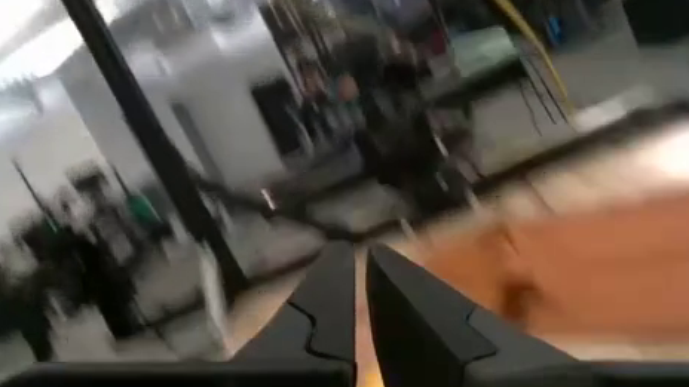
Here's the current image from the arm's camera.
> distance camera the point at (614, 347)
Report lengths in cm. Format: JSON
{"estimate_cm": 37.1}
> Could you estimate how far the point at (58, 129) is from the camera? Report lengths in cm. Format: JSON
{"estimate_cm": 355.9}
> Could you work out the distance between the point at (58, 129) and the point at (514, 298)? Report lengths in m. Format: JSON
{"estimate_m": 3.961}
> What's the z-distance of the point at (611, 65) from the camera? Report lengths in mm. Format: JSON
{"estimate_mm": 3969}
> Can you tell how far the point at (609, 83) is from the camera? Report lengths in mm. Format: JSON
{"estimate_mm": 3656}
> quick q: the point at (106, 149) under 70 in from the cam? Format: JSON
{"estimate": false}
